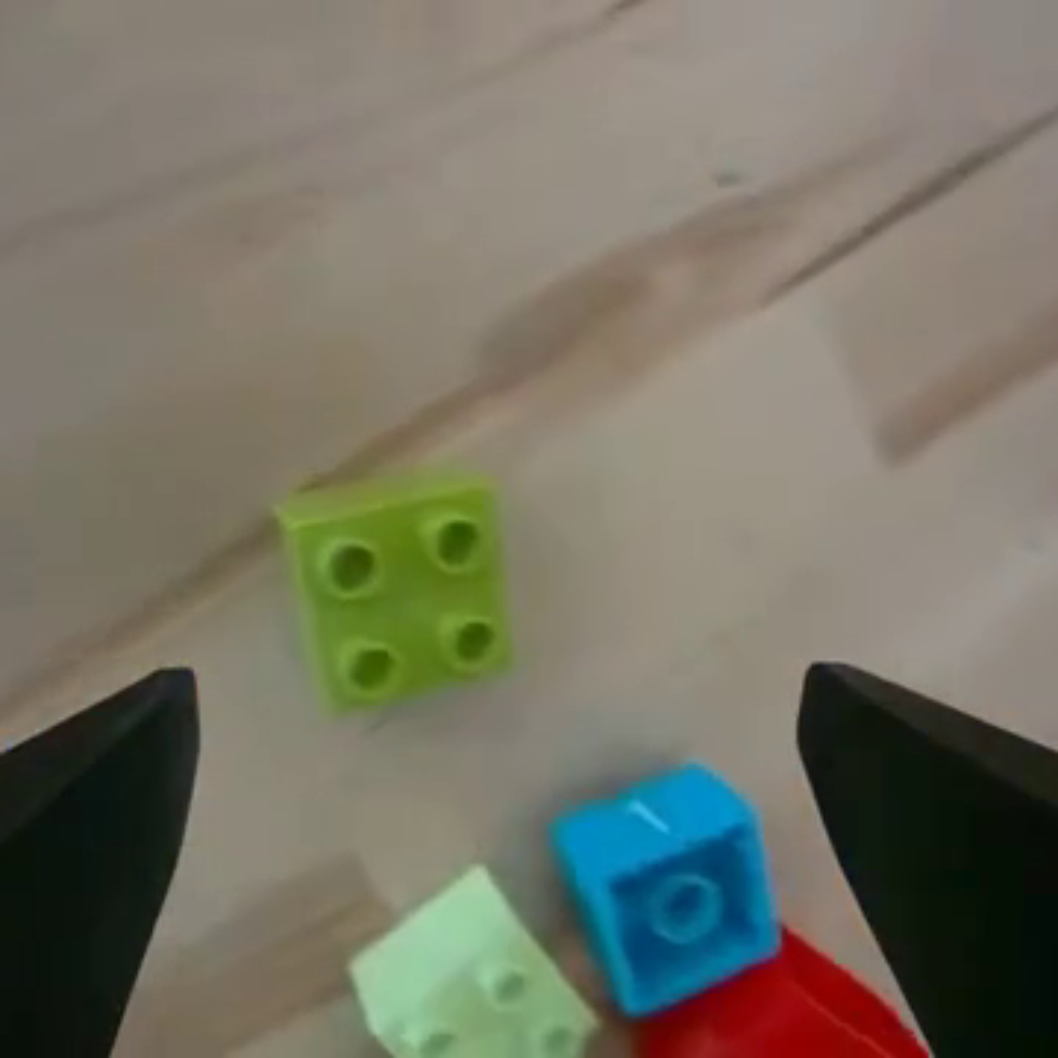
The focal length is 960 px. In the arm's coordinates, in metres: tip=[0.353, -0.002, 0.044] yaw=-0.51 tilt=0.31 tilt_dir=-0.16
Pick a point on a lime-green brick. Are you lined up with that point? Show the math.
Lime-green brick: at (392, 586)
Spot straight below the gripper: (417, 606)
Offset right in the image ≈ -0.003 m
Offset up in the image ≈ 0.003 m
Image right, in the arm's axes = (cos(yaw), sin(yaw)) = (cos(-0.51), sin(-0.51)) = (0.873, -0.488)
Image up, in the arm's axes = (-sin(yaw), cos(yaw)) = (0.488, 0.873)
Move = offset right * image right + offset up * image up = -0.003 * (0.873, -0.488) + 0.003 * (0.488, 0.873) = (-0.001, 0.004) m
Target = tip + move = (0.353, -0.002) + (-0.001, 0.004) = (0.352, 0.002) m
Length of the move = sqrt((-0.001)^2 + 0.004^2) = 0.004 m
Lined up (within 0.02 m)? 0.004 < 0.02, so yes
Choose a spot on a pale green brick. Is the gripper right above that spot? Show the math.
Pale green brick: at (471, 968)
Spot straight below the gripper: (417, 606)
Offset right in the image ≈ 0.010 m
Offset up in the image ≈ -0.068 m
Image right, in the arm's axes = (cos(yaw), sin(yaw)) = (cos(-0.51), sin(-0.51)) = (0.873, -0.488)
Image up, in the arm's axes = (-sin(yaw), cos(yaw)) = (0.488, 0.873)
Move = offset right * image right + offset up * image up = 0.010 * (0.873, -0.488) + (-0.068) * (0.488, 0.873) = (-0.024, -0.064) m
Target = tip + move = (0.353, -0.002) + (-0.024, -0.064) = (0.329, -0.066) m
Length of the move = sqrt((-0.024)^2 + (-0.064)^2) = 0.068 m
Lined up (within 0.02 m)? 0.068 >= 0.02, so no
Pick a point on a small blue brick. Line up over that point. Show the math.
Small blue brick: at (662, 880)
Spot straight below the gripper: (417, 606)
Offset right in the image ≈ 0.046 m
Offset up in the image ≈ -0.056 m
Image right, in the arm's axes = (cos(yaw), sin(yaw)) = (cos(-0.51), sin(-0.51)) = (0.873, -0.488)
Image up, in the arm's axes = (-sin(yaw), cos(yaw)) = (0.488, 0.873)
Move = offset right * image right + offset up * image up = 0.046 * (0.873, -0.488) + (-0.056) * (0.488, 0.873) = (0.013, -0.071) m
Target = tip + move = (0.353, -0.002) + (0.013, -0.071) = (0.366, -0.073) m
Length of the move = sqrt(0.013^2 + (-0.071)^2) = 0.072 m
Lined up before moving (within 0.02 m)? 0.072 >= 0.02, so no
